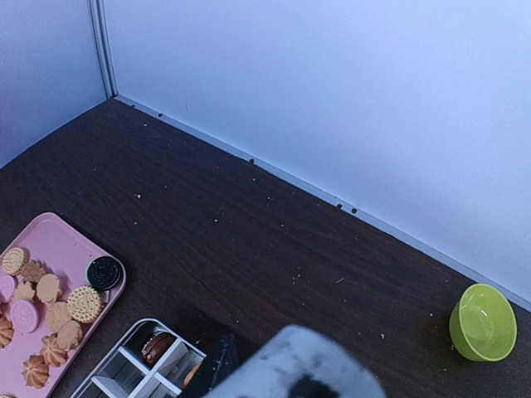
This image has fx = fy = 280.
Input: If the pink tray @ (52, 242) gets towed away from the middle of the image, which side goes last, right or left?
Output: right
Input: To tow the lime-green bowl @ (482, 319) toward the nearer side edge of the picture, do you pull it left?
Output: no
